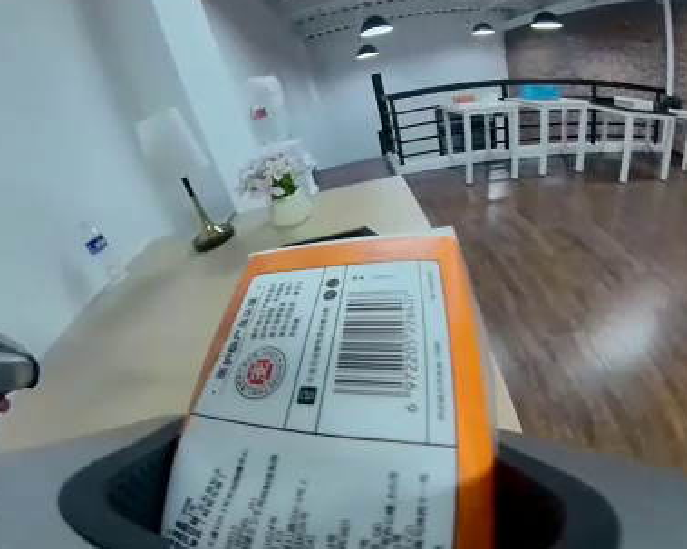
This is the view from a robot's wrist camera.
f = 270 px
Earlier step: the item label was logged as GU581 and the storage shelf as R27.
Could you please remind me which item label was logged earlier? GU581
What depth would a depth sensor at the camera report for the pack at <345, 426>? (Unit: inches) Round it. It's about 2 inches away.
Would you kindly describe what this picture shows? A gripper holds an orange and white package with a barcode near a pale table with a lamp and a vase of flowers, in a room with white tables and hanging lights in the background.
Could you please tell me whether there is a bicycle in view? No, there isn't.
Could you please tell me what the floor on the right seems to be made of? Wood or wood-look planks
